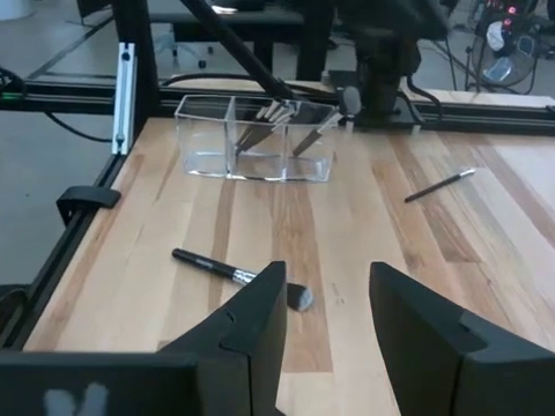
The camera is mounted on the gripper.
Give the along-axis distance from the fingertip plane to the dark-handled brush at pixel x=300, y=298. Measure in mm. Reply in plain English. The approach depth from the fingertips to the dark-handled brush at pixel x=300, y=298 is about 174 millimetres.
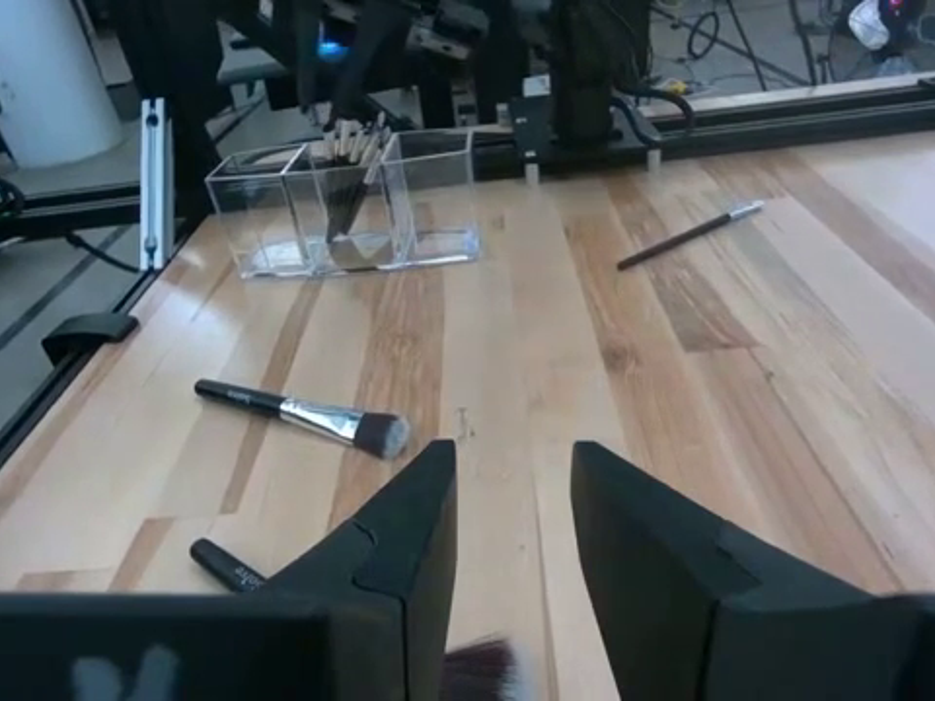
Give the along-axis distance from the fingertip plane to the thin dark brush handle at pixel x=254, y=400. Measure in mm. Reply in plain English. The approach depth from the fingertips to the thin dark brush handle at pixel x=254, y=400 is about 207 millimetres.
